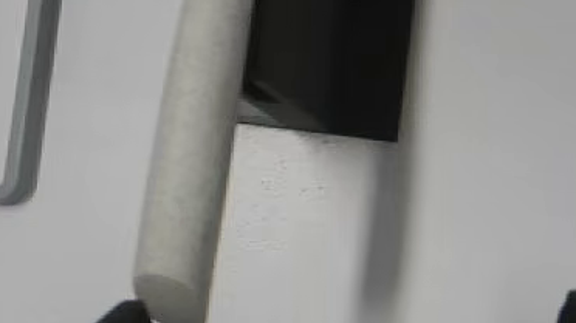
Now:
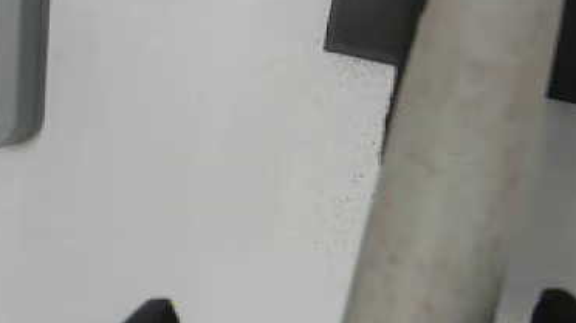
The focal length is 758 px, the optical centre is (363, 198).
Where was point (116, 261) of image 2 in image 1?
[79, 287]
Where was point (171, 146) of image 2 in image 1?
[123, 196]
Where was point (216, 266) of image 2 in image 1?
hidden
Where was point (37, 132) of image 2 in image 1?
[31, 196]
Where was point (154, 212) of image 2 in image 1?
[108, 246]
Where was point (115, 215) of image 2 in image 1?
[80, 251]
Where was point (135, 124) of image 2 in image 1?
[99, 182]
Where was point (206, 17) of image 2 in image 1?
[151, 107]
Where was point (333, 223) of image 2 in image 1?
[236, 242]
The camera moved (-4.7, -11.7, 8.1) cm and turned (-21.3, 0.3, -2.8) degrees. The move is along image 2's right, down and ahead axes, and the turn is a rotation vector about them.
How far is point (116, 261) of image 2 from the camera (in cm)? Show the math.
Same point in image 1: (79, 287)
Lens distortion: small
Corrected for the turn = (79, 287) rotated by (21.3, -0.3, 2.8) degrees = (69, -14)
Shift in y = -14 - 261 = -275 px
Pixels from centre = -14 - 198 = -212 px
Depth = (focal length * move down - pixels from centre * move ahead) / shift = (758 * (-11.7) - (-212) * 8.1) / (-275) = (-8868.6 - (-1717.2)) / (-275) = -7151.4 / (-275) = 26.0 cm
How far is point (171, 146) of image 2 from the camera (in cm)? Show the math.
Same point in image 1: (123, 196)
Lens distortion: small
Corrected for the turn = (123, 196) rotated by (21.3, -0.3, 2.8) degrees = (107, -113)
Shift in y = -113 - 146 = -259 px
Pixels from centre = -113 - 198 = -311 px
Depth = (focal length * move down - pixels from centre * move ahead) / shift = (758 * (-11.7) - (-311) * 8.1) / (-259) = (-8868.6 - (-2519.1)) / (-259) = -6349.5 / (-259) = 24.5 cm
